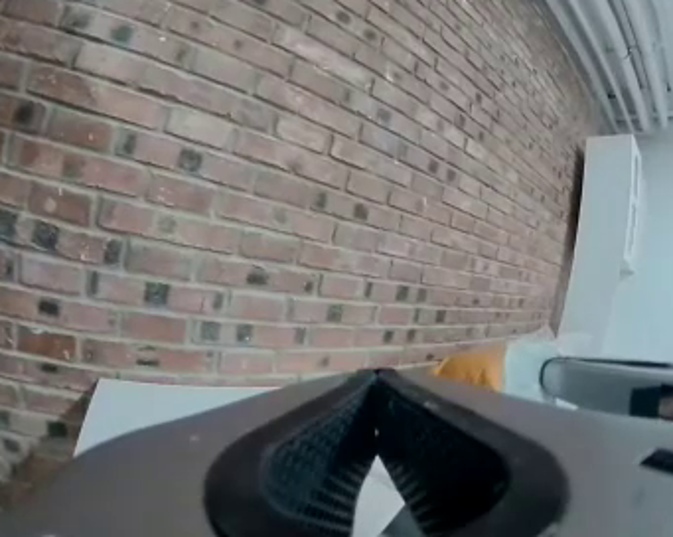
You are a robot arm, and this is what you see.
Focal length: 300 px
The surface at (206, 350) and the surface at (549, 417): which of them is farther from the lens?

the surface at (206, 350)

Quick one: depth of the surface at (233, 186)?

51.3 cm

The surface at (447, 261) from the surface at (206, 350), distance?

65.8 cm

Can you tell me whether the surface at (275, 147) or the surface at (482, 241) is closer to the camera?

the surface at (275, 147)

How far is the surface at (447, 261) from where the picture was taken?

83.4 cm

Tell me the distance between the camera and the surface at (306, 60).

51.7 cm

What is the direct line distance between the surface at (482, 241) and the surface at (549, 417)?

95.0 cm

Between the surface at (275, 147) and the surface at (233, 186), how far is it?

10.9 cm

